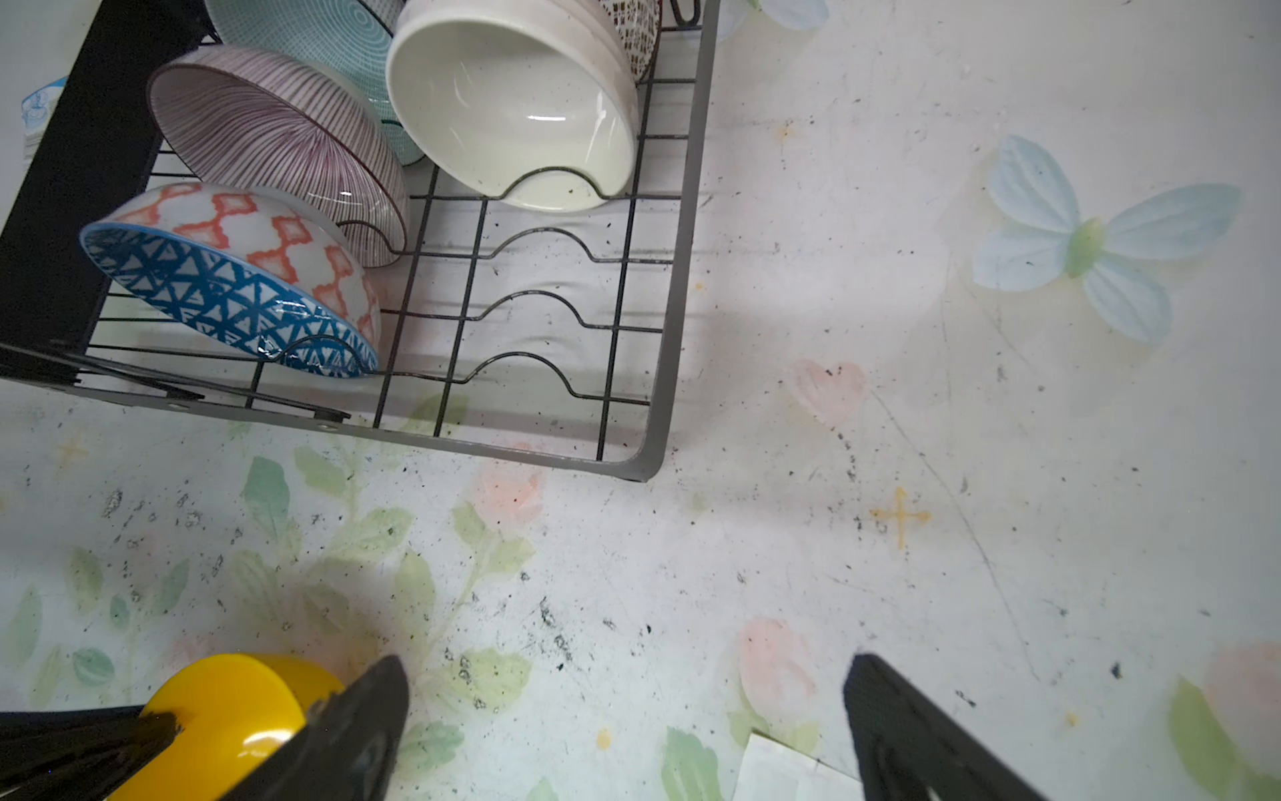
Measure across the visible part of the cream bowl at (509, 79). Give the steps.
Real span ~ 11.3 cm
Edge pixels: (393, 105), (637, 105)
Span in the image = 637 - 393 = 244 px
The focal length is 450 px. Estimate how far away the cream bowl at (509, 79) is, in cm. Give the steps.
Depth = focal length * real span / span in the image = 450 * 11.3 / 244 = 20.8 cm
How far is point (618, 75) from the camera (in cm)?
18.6
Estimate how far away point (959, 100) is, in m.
0.246
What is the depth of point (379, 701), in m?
0.081
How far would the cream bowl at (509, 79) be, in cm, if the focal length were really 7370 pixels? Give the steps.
Depth = focal length * real span / span in the image = 7370 * 11.3 / 244 = 341.3 cm
